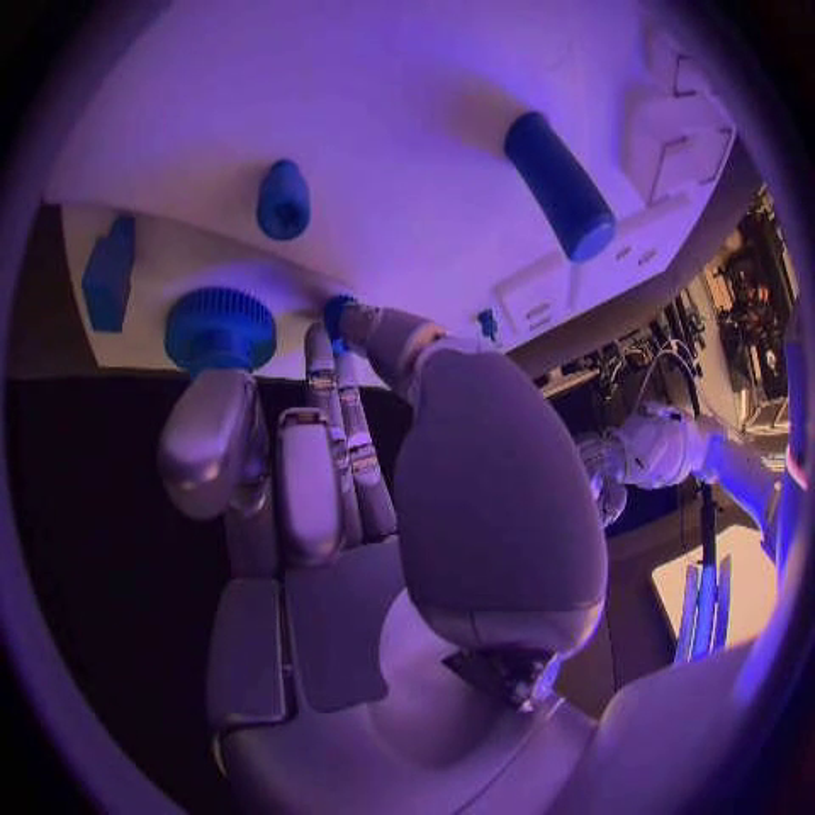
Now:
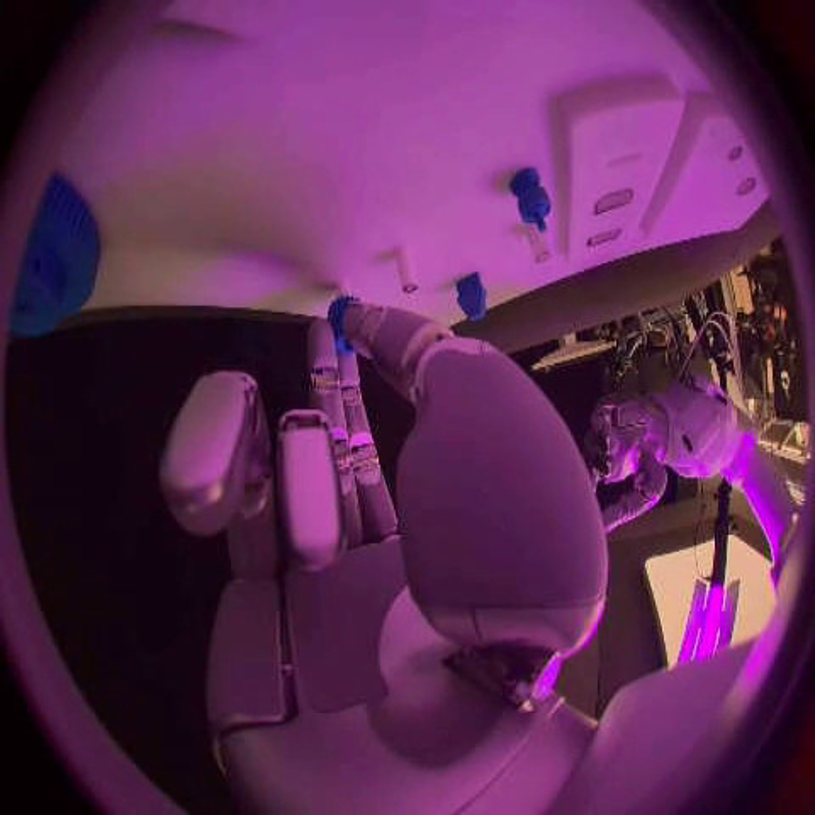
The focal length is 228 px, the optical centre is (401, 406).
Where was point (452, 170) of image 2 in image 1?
[448, 319]
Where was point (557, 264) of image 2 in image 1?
[516, 338]
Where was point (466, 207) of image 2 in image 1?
[455, 329]
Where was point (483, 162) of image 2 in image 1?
[463, 313]
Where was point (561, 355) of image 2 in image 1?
[549, 389]
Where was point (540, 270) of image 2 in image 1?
[505, 344]
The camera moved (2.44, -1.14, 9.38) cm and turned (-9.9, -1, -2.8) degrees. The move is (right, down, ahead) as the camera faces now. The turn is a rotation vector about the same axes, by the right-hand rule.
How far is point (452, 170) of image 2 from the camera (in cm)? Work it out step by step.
Match in image 1: (448, 319)
Lens distortion: too large to triangulate
Depth by eye: about 6.7 cm
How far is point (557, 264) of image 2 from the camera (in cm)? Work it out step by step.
Match in image 1: (516, 338)
Lens distortion: too large to triangulate
Depth by eye: about 14.3 cm
